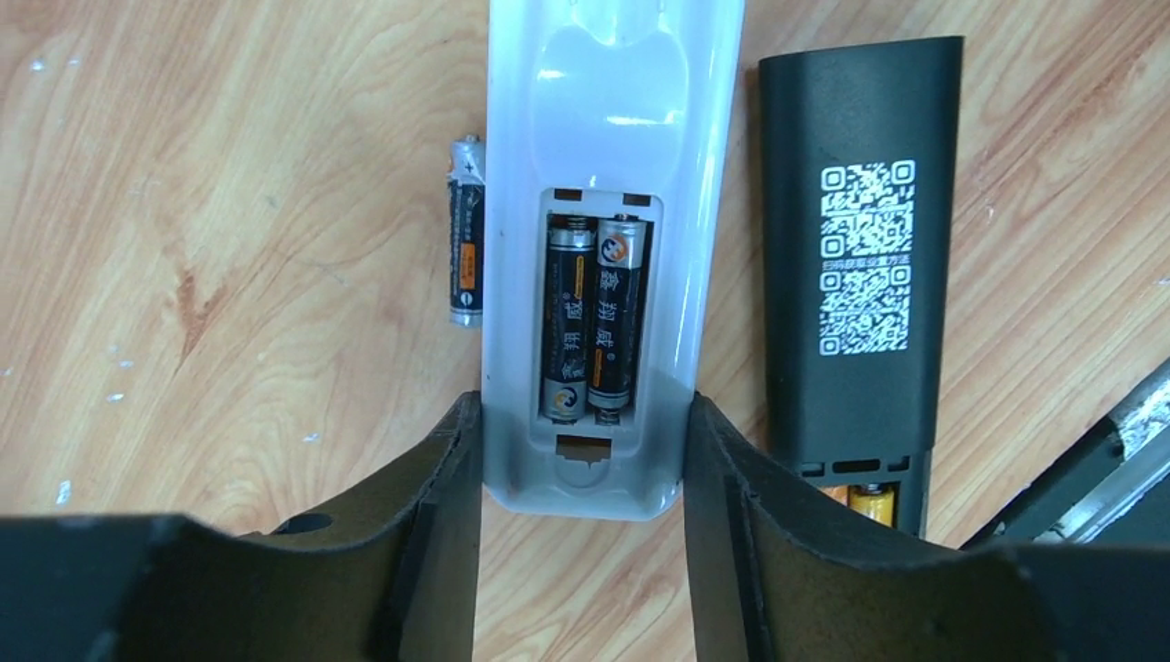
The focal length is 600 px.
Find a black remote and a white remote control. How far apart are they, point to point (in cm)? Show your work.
Black remote: at (861, 235), depth ≈ 12.3 cm
White remote control: at (609, 112), depth ≈ 11.3 cm
Difference in the image plane ≈ 5.7 cm
Depth difference = 12.3 - 11.3 = 1.0 cm
Total distance = √(difference in the image plane² + depth difference²) = √(5.7² + 1.0²) = 5.8 cm
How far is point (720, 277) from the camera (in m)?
0.14
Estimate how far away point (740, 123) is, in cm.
13.2
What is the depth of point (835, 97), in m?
0.12
